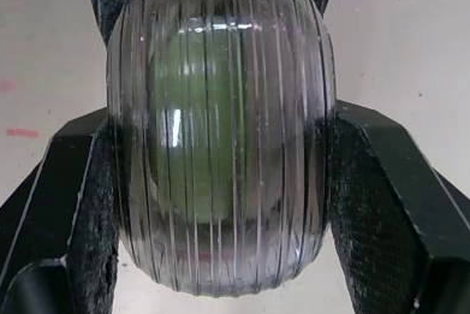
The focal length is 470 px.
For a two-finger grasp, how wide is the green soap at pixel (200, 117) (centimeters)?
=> 1.6 cm
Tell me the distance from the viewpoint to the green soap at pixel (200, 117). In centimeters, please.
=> 8.1 cm
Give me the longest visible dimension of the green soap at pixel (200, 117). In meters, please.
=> 0.034 m
